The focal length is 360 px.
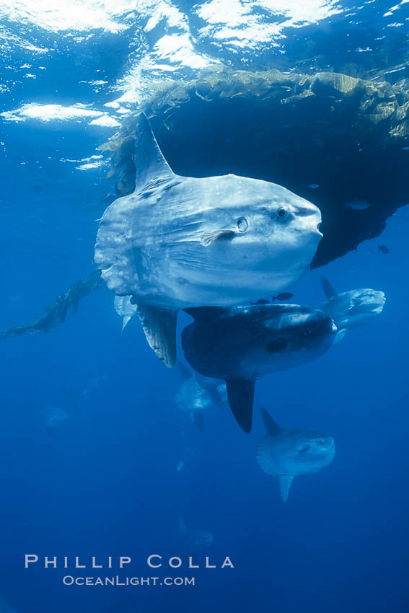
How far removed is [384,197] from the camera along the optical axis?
695 cm

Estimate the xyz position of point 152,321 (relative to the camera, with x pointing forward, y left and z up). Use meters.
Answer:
(2.48, 0.36, -0.10)

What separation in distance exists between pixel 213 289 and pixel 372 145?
17.6 feet

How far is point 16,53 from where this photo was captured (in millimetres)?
9117

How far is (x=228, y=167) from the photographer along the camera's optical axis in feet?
21.0

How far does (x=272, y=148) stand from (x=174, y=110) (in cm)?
178

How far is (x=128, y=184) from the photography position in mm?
7531

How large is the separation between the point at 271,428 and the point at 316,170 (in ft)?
15.8

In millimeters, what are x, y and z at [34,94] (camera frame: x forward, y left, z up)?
(10820, 5120, 6389)

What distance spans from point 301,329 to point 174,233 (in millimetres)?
1298

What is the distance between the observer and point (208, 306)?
2828 mm

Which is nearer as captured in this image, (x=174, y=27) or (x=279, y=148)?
(x=279, y=148)

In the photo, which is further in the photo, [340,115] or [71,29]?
[71,29]

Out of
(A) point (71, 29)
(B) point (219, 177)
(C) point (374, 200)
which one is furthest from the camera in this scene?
(A) point (71, 29)

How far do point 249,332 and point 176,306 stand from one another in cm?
77

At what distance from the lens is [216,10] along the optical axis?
24.2 feet

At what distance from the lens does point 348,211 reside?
684cm

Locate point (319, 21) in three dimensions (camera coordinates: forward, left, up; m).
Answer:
(7.44, -2.39, 5.90)

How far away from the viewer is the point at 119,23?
8.09m

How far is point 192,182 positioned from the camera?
2.18m

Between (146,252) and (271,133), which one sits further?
(271,133)

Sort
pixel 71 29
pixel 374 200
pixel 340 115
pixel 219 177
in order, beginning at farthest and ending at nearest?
pixel 71 29 → pixel 374 200 → pixel 340 115 → pixel 219 177

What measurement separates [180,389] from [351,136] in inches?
410
